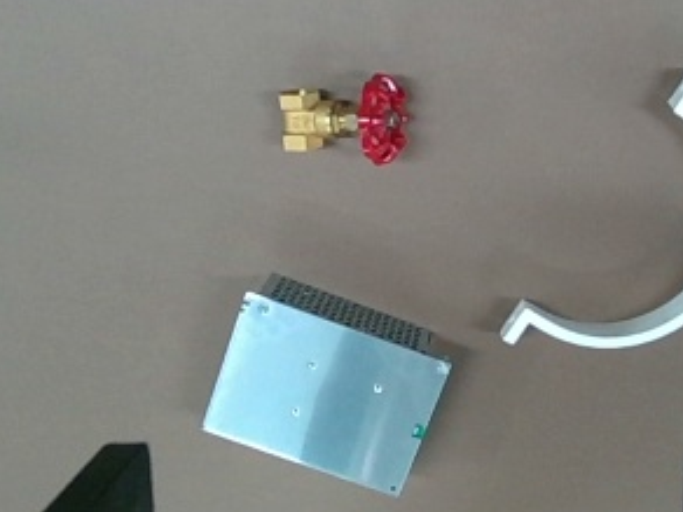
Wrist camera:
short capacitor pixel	not in this picture
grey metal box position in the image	(323,391)
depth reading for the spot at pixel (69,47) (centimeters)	56.3
